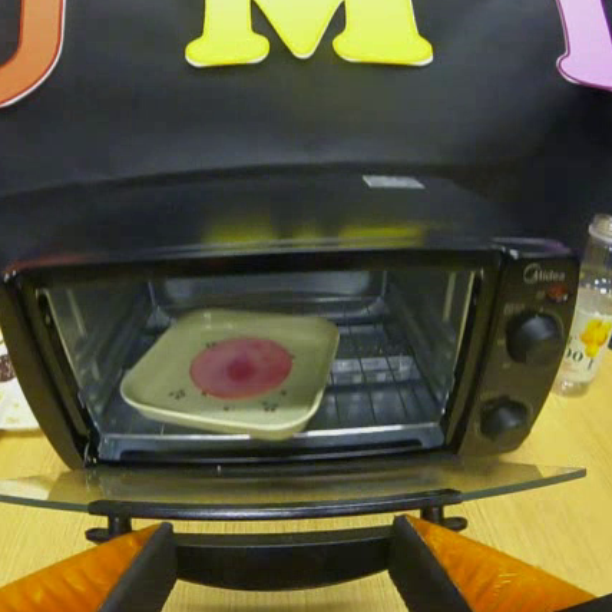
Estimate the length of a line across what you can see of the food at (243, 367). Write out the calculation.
Real size ≈ 7.7 cm
Edge pixels: (189, 373), (291, 362)
Size in the image = sqrt((291 - 189)^2 + (373 - 362)^2) = 103 px
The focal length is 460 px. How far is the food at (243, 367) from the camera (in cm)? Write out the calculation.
Distance from the camera = focal length * real size / size in the image = 460 * 7.7 / 103 = 34.4 cm
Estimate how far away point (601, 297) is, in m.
0.317
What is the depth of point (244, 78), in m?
0.511
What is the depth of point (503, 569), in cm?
10.0
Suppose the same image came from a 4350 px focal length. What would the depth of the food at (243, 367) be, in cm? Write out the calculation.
Distance from the camera = focal length * real size / size in the image = 4350 * 7.7 / 103 = 325.2 cm
